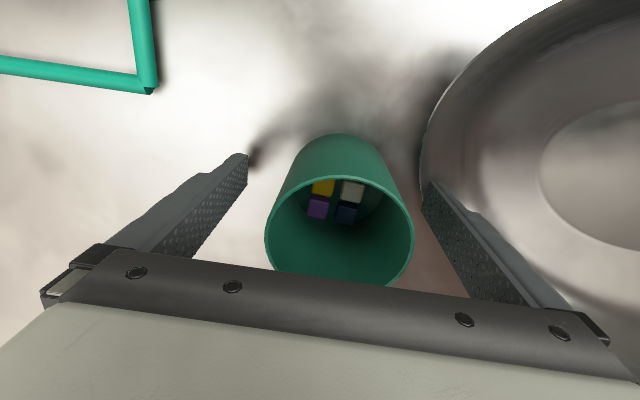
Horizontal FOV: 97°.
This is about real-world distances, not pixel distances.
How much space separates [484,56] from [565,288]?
167 millimetres

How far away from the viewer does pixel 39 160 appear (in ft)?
0.746

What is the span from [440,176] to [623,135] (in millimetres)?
93

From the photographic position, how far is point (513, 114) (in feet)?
0.571

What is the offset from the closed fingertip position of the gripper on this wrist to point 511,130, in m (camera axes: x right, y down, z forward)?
(0.109, -0.032, -0.027)

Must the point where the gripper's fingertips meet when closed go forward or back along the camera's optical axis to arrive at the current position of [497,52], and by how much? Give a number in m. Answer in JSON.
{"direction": "back", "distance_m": 0.073}

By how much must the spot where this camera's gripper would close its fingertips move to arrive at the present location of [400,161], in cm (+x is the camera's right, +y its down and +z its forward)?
(4.8, -1.6, 0.4)

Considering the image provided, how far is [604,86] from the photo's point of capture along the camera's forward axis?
0.461 ft

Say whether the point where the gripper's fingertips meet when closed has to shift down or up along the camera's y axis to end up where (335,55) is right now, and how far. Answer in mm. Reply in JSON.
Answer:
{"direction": "up", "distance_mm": 81}

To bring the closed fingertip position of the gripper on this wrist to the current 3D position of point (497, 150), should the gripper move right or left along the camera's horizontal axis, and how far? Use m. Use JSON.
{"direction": "right", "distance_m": 0.108}

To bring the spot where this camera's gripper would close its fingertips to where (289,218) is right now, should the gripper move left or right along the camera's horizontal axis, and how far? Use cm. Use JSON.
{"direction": "left", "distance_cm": 3.3}

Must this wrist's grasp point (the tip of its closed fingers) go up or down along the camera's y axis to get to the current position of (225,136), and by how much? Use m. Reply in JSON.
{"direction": "up", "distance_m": 0.034}

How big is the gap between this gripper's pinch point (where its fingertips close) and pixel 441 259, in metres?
0.119

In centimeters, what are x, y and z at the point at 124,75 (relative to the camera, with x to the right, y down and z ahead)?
(-12.8, -8.2, 18.8)

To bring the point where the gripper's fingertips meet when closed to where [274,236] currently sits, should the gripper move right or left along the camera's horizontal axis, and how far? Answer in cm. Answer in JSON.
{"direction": "left", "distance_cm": 3.7}

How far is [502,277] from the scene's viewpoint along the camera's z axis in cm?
11.2

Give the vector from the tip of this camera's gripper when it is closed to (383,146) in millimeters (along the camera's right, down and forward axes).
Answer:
(34, -26, 0)

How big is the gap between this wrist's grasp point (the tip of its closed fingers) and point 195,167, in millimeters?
111

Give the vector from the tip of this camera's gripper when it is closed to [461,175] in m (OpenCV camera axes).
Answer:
(0.092, -0.006, 0.003)

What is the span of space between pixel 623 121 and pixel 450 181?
0.300 feet
